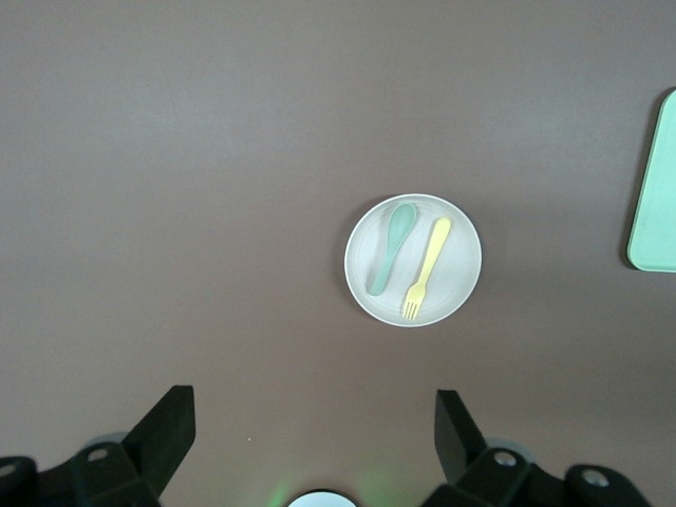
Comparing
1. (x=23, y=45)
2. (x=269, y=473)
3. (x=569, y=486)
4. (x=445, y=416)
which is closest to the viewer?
(x=569, y=486)

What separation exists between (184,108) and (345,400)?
506mm

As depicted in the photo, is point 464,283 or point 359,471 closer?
point 464,283

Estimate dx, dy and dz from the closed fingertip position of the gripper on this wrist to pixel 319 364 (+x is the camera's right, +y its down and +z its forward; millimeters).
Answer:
(-24, 108, 490)

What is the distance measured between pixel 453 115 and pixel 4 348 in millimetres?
767

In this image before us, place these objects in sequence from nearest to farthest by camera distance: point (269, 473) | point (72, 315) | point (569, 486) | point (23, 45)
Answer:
point (569, 486), point (23, 45), point (72, 315), point (269, 473)

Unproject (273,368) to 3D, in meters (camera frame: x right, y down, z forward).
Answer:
(-0.109, 0.176, 0.653)

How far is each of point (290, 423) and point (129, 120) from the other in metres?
0.522

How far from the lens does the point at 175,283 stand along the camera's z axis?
61.8cm

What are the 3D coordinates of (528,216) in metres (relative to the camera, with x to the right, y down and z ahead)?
(0.278, -0.063, 0.606)

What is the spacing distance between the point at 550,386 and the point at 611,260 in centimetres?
22.3

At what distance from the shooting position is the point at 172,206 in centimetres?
59.2

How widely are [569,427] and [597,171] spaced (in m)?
0.423

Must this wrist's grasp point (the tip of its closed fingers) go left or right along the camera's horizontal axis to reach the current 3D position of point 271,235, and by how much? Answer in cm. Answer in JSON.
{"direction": "left", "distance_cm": 9.2}

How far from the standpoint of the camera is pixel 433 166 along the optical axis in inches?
23.13

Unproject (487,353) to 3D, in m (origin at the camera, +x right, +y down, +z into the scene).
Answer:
(0.234, 0.153, 0.654)

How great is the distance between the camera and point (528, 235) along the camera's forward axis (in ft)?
2.010

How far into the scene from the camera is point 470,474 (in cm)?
10.4

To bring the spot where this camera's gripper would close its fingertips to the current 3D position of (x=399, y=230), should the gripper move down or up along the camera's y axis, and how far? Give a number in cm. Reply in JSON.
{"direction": "up", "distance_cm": 10.2}

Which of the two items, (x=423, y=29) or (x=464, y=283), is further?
(x=464, y=283)

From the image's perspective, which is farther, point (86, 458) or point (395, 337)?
point (395, 337)

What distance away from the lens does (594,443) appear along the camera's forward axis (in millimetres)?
694

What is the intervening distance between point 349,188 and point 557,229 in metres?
0.319

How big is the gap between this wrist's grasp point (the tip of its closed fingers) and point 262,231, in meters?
0.463

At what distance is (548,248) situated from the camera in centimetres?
61.8

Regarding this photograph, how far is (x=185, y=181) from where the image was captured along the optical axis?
58.4 cm

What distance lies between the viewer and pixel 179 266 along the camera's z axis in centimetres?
61.3
